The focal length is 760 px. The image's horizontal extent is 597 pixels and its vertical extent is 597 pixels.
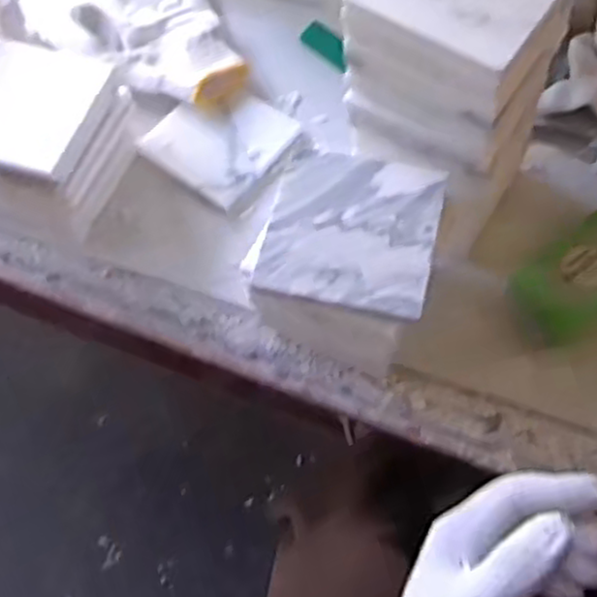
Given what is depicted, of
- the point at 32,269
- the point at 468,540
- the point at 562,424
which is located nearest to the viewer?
the point at 468,540

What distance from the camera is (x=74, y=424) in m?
1.457

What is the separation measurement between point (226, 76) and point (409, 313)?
12.69 inches

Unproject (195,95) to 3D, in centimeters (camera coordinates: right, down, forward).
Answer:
(-8.8, -17.4, 64.6)

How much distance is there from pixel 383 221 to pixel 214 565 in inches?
41.32

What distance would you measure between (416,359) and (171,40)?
37.2cm

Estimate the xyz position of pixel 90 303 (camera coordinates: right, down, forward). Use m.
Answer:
(-0.162, 0.003, 0.612)

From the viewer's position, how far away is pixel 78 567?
1360 mm

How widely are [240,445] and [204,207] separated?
33.88 inches

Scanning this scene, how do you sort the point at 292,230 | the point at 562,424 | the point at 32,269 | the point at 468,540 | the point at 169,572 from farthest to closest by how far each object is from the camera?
the point at 169,572
the point at 32,269
the point at 562,424
the point at 292,230
the point at 468,540

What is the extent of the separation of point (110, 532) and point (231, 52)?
97.5cm

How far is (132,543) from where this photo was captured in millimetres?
1363

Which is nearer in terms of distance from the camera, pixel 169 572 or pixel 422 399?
pixel 422 399

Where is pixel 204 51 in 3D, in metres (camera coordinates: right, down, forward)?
(-0.083, -0.218, 0.665)

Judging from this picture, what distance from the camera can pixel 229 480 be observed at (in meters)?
1.398

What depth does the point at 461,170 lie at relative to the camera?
1.502ft

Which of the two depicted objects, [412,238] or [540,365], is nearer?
[412,238]

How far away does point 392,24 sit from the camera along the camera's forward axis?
1.318ft

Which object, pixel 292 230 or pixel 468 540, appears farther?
pixel 292 230

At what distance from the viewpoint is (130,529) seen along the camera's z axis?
4.494ft

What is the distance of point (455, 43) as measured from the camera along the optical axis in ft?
1.283

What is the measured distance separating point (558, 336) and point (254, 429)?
940 mm

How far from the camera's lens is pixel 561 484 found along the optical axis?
0.405 m
